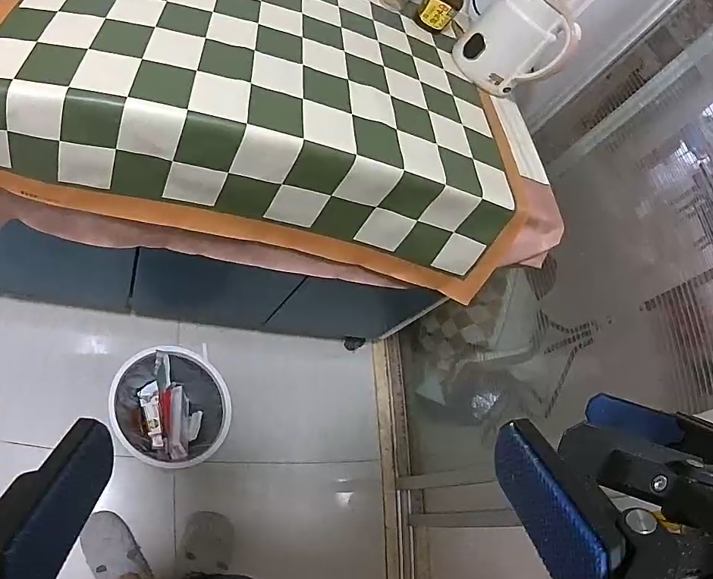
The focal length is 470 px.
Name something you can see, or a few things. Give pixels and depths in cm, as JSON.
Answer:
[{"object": "slippers", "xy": [116, 549], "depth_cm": 80.8}, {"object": "kettle", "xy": [513, 38], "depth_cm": 74.3}, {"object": "desk", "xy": [221, 91], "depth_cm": 52.3}, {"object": "bin", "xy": [171, 408], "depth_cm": 83.1}]

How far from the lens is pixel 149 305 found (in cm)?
100.1

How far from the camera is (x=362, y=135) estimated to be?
610mm

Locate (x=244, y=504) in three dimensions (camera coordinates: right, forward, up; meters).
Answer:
(-0.273, 1.068, -0.551)

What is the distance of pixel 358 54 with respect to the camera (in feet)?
2.290

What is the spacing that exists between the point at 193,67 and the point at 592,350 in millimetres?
881

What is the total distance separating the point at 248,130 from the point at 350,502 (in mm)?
1056

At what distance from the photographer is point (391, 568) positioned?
3.884 ft

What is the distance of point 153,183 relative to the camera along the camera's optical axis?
552 mm

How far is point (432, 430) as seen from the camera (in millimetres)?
1289

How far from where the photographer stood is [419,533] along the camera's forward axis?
1.262 m

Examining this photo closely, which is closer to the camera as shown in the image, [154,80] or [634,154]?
[154,80]

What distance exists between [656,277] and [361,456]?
921 millimetres

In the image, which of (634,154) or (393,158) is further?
(634,154)

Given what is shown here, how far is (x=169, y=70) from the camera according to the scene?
1.631 ft

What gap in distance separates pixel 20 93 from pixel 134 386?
26.91 inches

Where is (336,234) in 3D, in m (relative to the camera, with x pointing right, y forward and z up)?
(-0.030, 0.709, 0.084)

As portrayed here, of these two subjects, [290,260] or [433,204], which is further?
[290,260]
